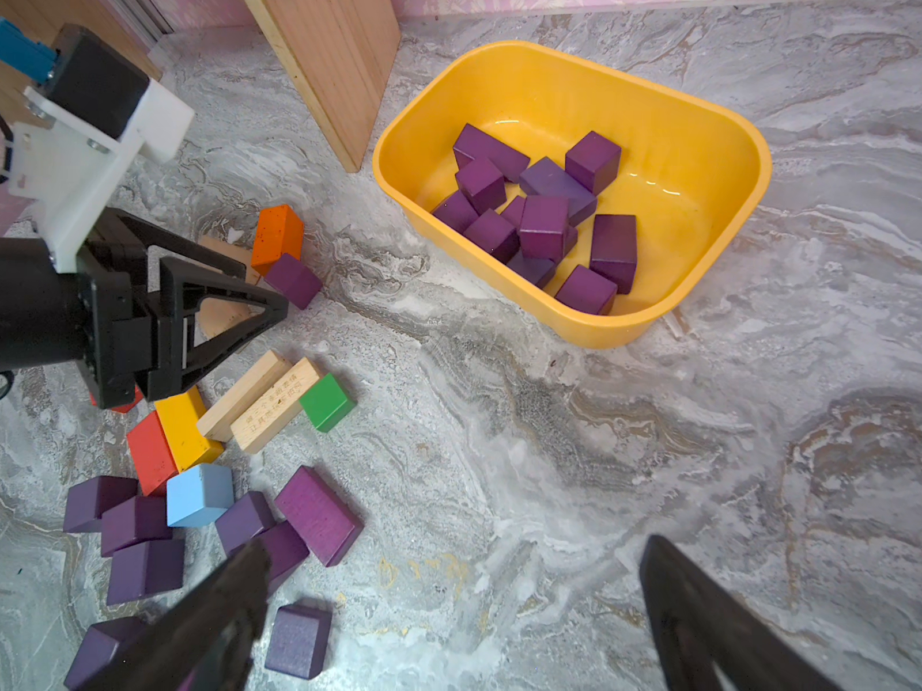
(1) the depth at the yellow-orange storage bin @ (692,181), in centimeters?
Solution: 27.8
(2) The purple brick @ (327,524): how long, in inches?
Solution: 2.4
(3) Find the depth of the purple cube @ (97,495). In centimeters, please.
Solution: 28.6
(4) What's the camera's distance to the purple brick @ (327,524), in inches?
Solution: 10.0
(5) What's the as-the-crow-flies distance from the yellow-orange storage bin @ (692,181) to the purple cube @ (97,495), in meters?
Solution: 0.483
